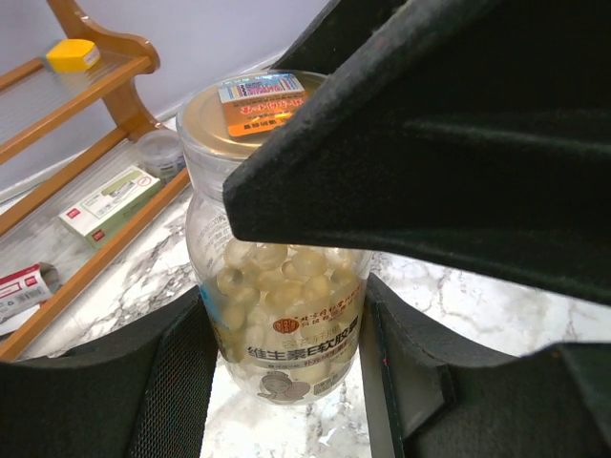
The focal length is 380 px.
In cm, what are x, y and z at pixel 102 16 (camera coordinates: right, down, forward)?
(-29.1, -30.6, 52.1)

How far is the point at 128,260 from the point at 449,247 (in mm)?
454

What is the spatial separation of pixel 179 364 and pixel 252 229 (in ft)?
0.171

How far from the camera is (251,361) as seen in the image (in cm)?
10.7

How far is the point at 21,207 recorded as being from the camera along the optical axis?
49.1 cm

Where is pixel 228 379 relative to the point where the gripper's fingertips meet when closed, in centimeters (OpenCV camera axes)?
(-6.8, 11.8, 20.1)

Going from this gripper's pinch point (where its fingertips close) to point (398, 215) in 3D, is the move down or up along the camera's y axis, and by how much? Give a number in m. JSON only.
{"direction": "up", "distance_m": 0.021}

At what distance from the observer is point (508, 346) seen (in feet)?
1.145

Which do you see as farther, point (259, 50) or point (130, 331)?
point (259, 50)

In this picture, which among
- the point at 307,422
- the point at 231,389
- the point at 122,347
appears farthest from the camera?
the point at 231,389

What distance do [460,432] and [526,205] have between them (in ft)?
0.124

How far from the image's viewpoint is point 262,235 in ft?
0.219

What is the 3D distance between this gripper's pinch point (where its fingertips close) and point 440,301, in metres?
0.279

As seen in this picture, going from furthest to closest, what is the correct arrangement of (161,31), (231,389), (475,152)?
(161,31)
(231,389)
(475,152)

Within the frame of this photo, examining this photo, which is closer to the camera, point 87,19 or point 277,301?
point 277,301

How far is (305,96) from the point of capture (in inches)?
3.06

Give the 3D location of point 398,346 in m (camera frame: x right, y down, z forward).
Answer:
(0.021, 0.027, 0.089)

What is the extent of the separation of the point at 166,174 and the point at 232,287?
1.476 feet

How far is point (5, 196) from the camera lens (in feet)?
1.737

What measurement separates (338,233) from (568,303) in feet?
1.333

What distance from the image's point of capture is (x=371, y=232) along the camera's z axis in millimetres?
62

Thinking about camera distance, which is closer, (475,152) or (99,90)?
(475,152)

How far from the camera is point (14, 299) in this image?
381 mm

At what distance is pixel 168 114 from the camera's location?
0.644 meters

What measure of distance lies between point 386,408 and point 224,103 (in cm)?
8.7

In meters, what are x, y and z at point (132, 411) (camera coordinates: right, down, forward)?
(-0.034, 0.034, 0.070)

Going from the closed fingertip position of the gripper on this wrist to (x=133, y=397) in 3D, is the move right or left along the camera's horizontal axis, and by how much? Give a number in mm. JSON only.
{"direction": "left", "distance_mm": 26}
